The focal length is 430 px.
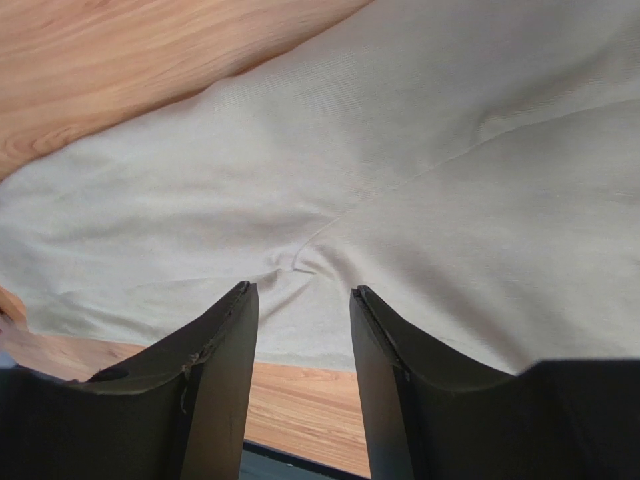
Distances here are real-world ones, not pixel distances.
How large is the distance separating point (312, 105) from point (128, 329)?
33.8cm

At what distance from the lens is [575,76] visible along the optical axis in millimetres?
145

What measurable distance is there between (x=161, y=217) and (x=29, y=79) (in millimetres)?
114

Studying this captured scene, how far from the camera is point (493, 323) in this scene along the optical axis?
0.23 metres

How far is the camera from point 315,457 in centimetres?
44.1

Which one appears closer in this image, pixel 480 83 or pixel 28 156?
pixel 480 83

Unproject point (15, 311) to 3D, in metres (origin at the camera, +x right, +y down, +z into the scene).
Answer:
(-0.400, 0.093, 0.543)

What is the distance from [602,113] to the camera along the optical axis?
14.9 centimetres

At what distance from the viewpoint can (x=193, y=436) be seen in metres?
0.07

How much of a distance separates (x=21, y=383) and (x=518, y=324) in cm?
22.9

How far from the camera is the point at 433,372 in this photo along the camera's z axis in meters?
0.07

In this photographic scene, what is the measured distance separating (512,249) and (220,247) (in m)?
0.17

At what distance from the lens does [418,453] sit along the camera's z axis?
0.200 feet

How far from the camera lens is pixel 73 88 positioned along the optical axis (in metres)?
0.24

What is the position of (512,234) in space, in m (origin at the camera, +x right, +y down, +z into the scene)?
(0.084, -0.003, 0.192)

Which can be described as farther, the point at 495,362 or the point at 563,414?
the point at 495,362

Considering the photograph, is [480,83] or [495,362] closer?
[480,83]
